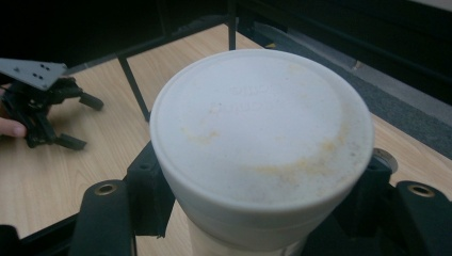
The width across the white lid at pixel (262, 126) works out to 6.1 centimeters.
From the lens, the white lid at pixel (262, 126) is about 6.4 centimeters away.
